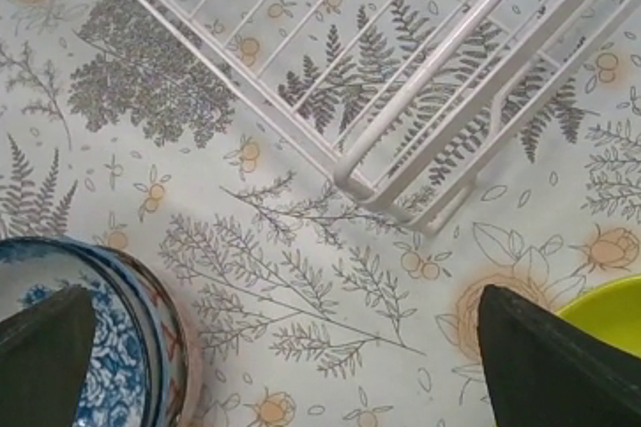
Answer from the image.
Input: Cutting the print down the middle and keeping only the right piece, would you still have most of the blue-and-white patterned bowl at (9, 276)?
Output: No
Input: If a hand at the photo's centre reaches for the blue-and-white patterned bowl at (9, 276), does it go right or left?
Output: Left
